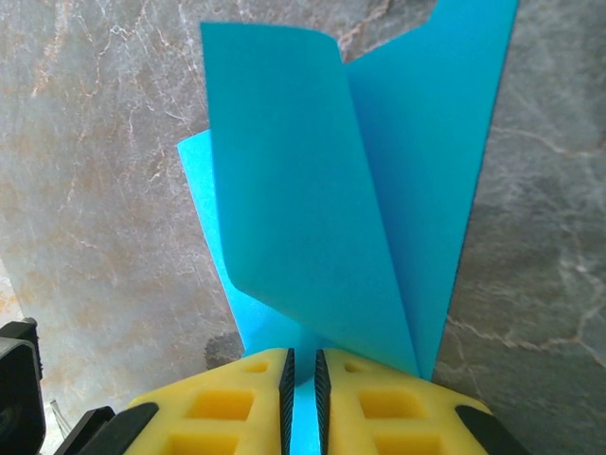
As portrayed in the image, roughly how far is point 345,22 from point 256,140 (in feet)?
0.084

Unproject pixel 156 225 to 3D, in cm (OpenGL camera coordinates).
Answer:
(-5.5, 0.0, -13.5)

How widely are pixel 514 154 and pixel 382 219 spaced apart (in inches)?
0.92

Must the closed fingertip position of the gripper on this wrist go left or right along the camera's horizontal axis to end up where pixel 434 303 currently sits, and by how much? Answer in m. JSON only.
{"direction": "right", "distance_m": 0.022}

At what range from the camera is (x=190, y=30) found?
9.0 cm

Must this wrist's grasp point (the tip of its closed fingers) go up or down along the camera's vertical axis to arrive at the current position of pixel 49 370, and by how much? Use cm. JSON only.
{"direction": "down", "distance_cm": 15.4}

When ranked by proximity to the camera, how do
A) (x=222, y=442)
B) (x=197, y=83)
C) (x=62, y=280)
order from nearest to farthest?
(x=222, y=442)
(x=197, y=83)
(x=62, y=280)

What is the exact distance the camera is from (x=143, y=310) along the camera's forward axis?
17.1 cm

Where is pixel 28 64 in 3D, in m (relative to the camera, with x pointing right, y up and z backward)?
(-0.134, 0.077, -0.177)

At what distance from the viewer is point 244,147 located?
0.201ft

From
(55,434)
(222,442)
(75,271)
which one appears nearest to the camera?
(222,442)

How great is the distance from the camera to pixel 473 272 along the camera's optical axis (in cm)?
6.1

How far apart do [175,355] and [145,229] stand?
0.058m

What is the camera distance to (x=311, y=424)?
99 mm

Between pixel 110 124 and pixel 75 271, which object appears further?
pixel 75 271

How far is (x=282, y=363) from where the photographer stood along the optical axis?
0.261 feet

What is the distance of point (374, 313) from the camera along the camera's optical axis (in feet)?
0.241

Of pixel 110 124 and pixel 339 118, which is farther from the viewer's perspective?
pixel 110 124

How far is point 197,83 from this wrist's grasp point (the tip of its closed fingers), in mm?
77

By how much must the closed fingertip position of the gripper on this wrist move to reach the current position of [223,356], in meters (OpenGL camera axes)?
(-0.030, -0.011, -0.037)

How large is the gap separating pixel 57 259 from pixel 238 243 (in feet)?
0.816

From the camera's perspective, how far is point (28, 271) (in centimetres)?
35.6

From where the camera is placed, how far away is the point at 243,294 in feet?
0.326

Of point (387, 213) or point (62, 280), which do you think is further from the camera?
point (62, 280)

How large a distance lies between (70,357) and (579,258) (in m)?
0.403

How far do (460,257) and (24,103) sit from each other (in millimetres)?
239

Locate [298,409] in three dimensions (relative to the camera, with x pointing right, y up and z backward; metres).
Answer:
(-0.002, -0.050, -0.100)
